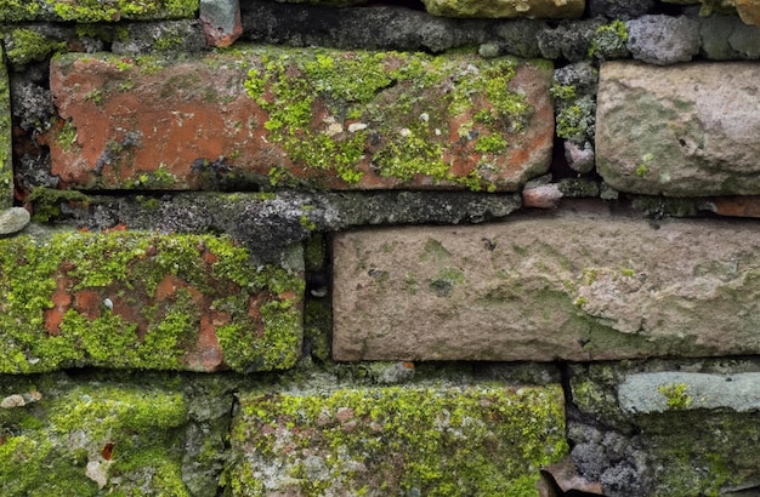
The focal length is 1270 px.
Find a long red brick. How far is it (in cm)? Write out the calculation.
Location: (300, 120)
Endpoints: (60, 120), (551, 120)
Size in the image = 551 - 60 = 491 px
Real size ≈ 22.5 cm
Depth = focal length · real size / size in the image = 1270 · 22.5 / 491 = 58.2 cm
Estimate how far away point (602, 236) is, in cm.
58.9
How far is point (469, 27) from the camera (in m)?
0.590
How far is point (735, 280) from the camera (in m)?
0.583
